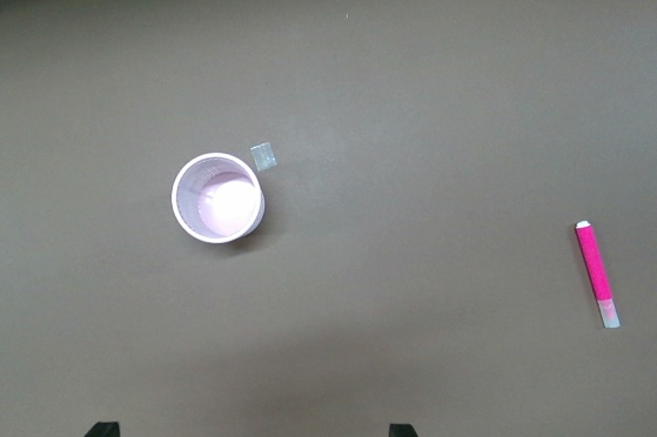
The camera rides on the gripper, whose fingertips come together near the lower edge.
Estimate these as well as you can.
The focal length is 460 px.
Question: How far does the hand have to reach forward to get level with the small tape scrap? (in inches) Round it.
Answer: 16 inches

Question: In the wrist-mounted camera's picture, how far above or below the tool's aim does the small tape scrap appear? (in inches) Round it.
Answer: 6 inches up

